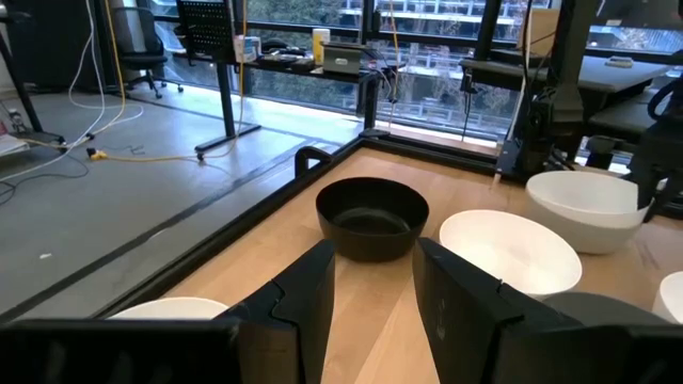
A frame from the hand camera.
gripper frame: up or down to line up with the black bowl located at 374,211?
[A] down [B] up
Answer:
A
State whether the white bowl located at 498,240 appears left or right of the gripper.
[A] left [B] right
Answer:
B
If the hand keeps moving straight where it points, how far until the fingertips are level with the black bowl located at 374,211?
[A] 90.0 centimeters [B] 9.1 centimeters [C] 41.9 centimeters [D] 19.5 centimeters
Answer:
C
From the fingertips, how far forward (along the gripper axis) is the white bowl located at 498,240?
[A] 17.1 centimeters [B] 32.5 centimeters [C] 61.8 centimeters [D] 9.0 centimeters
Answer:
B
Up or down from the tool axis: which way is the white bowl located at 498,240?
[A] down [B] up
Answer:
A
